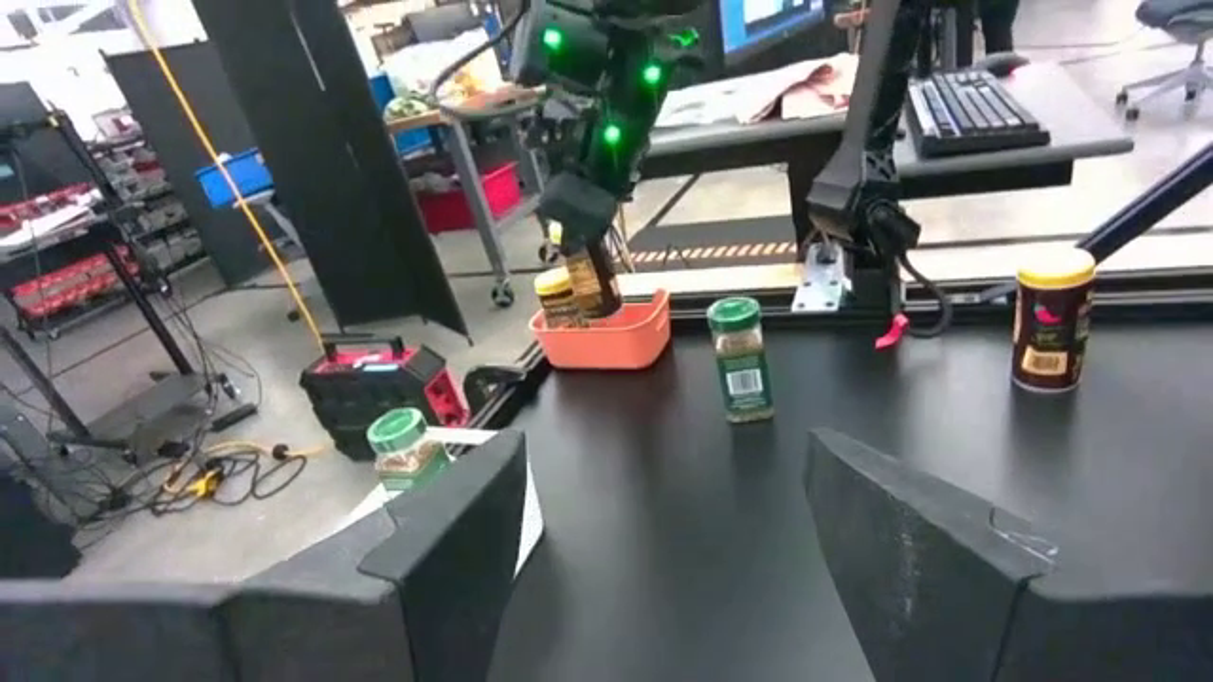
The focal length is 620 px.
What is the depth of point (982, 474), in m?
0.443
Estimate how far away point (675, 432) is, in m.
0.572
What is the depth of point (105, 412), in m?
2.956
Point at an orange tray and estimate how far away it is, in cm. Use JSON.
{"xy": [620, 341], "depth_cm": 66.4}
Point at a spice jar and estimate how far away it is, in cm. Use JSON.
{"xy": [1054, 296], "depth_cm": 46.3}
